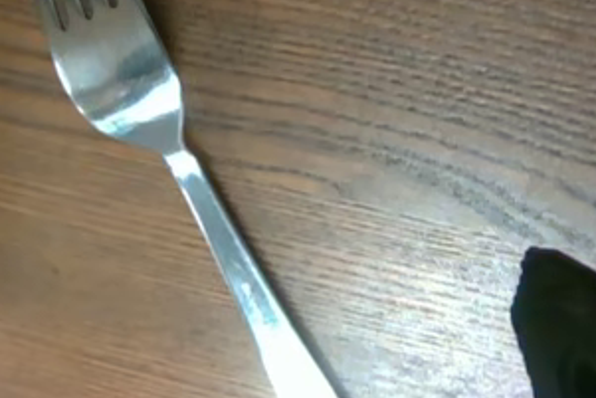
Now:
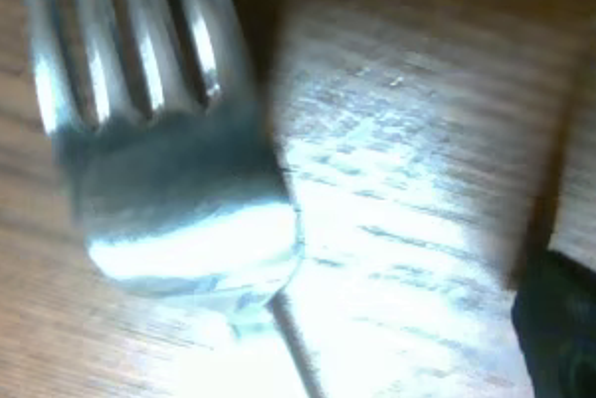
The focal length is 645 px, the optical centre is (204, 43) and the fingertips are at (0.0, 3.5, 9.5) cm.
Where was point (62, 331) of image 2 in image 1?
[80, 203]
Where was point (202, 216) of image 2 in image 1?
[131, 88]
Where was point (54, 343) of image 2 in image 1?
[78, 213]
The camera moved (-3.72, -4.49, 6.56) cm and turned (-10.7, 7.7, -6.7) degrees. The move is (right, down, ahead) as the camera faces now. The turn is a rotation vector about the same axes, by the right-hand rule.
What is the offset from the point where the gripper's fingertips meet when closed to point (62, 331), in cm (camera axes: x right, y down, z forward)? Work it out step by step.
Same point in image 1: (80, 203)
Lens distortion: small
Without the rotation = (80, 203) rotated by (10.7, -7.7, 6.7) degrees = (-20, 62)
Shift in y = 62 − 331 = -269 px
Pixels from centre = 62 − 43 = 19 px
Depth = (focal length × move down − pixels from centre × move ahead) / shift = (645 × (-4.49) − 19 × 6.56) / (-269) = (-2896.05 − 124.64) / (-269) = -3020.69 / (-269) = 11.2 cm
Right of the camera = (x − centre x) × depth / focal length = (62 − 204) × 11.2 / 645 = -2.5 cm
Down from the camera = (y − centre y) × depth / focal length = (331 − 43) × 11.2 / 645 = 5.0 cm
From the fingertips = (right, down, depth) − fingertips = (-2.5, 5.0, 11.2) − (0.0, 3.5, 9.5) = (-2.5, 1.5, 1.7) cm
Between the fingers? no
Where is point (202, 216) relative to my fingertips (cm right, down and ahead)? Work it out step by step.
Same point in image 1: (131, 88)
Lens distortion: small
Without the rotation = (131, 88) rotated by (10.7, -7.7, 6.7) degrees = (43, -48)
Shift in y = -48 − 216 = -264 px
Pixels from centre = -48 − 43 = -91 px
Depth = (focal length × move down − pixels from centre × move ahead) / shift = (645 × (-4.49) − (-91) × 6.56) / (-264) = (-2896.05 − (-596.96)) / (-264) = -2299.09 / (-264) = 8.7 cm
Right of the camera = (x − centre x) × depth / focal length = (202 − 204) × 8.7 / 645 = 0.0 cm
Down from the camera = (y − centre y) × depth / focal length = (216 − 43) × 8.7 / 645 = 2.3 cm
From the fingertips = (right, down, depth) − fingertips = (0.0, 2.3, 8.7) − (0.0, 3.5, 9.5) = (0.0, -1.2, -0.8) cm
Between the fingers? maybe
